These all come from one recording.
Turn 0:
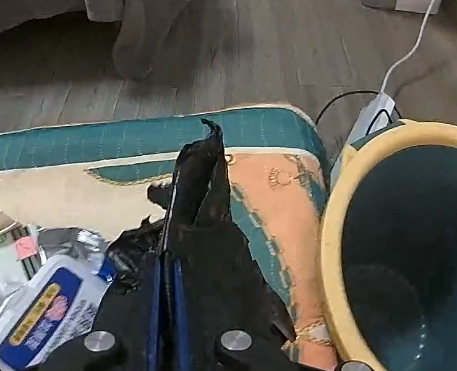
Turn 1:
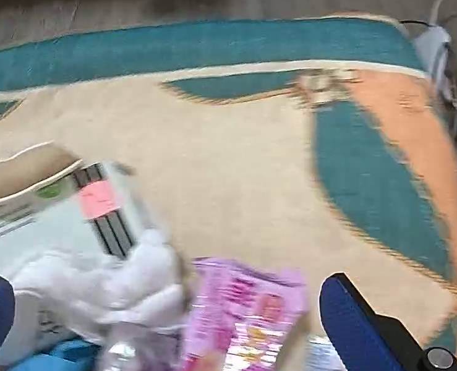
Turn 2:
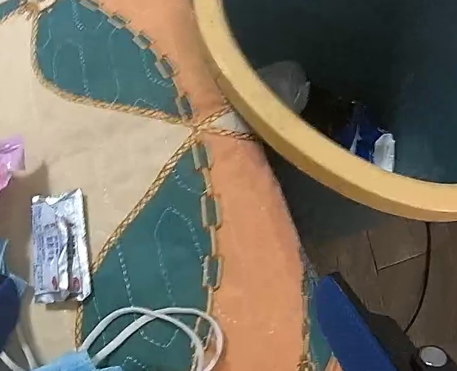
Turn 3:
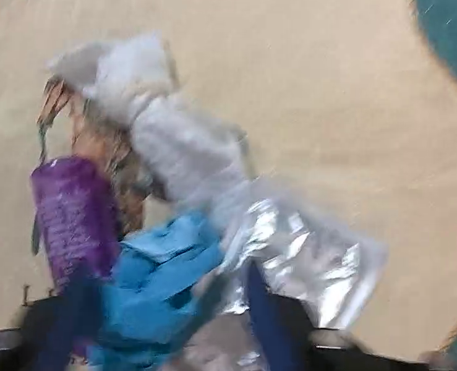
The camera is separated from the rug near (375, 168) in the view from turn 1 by 227 millimetres.
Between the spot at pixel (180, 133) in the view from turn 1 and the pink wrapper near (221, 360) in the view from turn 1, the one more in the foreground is the pink wrapper near (221, 360) in the view from turn 1.
